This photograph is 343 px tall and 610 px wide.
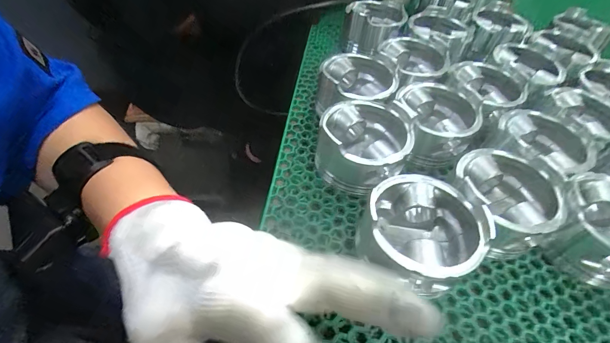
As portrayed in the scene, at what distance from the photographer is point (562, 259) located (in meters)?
0.255

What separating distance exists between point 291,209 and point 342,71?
162 mm

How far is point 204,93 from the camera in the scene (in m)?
0.702

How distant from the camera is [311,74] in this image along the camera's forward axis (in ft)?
1.305

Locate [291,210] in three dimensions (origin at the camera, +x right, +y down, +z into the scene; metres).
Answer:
(-0.011, 0.032, 0.267)

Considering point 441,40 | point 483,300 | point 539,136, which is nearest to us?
point 483,300

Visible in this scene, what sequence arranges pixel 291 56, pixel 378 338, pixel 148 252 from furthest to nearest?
1. pixel 291 56
2. pixel 378 338
3. pixel 148 252

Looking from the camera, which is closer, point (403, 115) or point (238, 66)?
point (403, 115)

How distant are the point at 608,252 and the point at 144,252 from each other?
0.297 meters

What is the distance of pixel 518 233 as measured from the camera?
22.3 cm

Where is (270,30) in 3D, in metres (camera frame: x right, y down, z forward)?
(-0.056, -0.231, 0.528)

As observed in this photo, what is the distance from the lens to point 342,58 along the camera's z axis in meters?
0.344

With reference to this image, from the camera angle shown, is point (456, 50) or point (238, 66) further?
point (238, 66)

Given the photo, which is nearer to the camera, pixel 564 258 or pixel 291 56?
pixel 564 258

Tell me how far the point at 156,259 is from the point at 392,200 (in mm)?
168

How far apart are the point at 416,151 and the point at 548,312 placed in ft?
0.503

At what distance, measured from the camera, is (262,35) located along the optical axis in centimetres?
54.0

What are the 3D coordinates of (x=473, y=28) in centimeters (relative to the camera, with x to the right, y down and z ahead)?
(22.7, -19.3, 43.4)

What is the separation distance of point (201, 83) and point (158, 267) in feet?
1.886

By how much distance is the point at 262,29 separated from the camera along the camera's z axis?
1.741 ft

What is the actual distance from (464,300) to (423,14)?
14.05 inches

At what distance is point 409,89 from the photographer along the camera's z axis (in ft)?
1.038

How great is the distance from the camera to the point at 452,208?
242 millimetres
